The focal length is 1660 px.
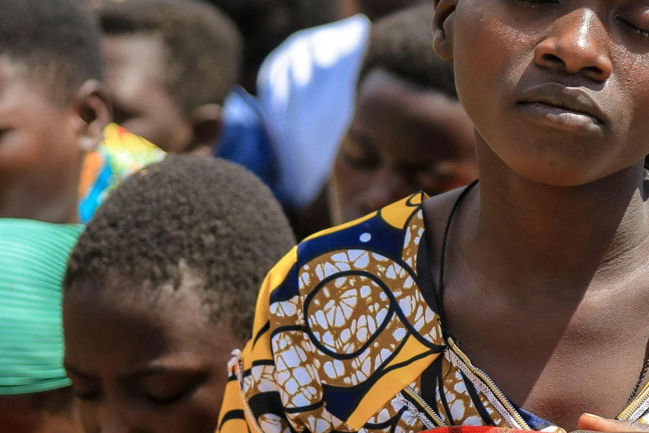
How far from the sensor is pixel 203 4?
17.1ft

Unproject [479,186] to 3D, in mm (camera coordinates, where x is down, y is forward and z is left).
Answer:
(-38, 2129, -199)

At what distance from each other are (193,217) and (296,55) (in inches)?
85.6

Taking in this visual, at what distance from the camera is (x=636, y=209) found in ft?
6.76

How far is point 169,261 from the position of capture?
118 inches

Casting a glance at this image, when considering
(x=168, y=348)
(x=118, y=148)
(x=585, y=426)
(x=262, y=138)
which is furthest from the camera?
(x=262, y=138)

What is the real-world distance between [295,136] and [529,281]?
3062 millimetres

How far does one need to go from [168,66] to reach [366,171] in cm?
140

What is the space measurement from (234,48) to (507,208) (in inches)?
124

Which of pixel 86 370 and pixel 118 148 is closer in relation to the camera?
pixel 86 370

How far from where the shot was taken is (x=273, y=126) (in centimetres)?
518

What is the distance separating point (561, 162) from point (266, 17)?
4016 mm

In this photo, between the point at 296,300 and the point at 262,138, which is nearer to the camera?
the point at 296,300

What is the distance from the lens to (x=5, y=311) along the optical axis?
343 cm

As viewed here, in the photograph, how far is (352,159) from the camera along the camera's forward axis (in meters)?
3.81

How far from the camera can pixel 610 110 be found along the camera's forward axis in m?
1.91

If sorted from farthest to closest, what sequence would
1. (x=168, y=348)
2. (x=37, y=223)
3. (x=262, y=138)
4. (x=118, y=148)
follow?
(x=262, y=138), (x=118, y=148), (x=37, y=223), (x=168, y=348)

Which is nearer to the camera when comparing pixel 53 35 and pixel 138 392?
pixel 138 392

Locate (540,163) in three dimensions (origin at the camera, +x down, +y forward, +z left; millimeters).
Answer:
(-62, 1920, -250)

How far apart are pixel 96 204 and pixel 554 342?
2.34m

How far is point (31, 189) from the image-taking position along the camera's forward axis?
13.1 ft

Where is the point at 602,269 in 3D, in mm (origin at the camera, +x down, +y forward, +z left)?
(66, 2044, -343)

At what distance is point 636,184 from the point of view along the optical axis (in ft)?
6.77
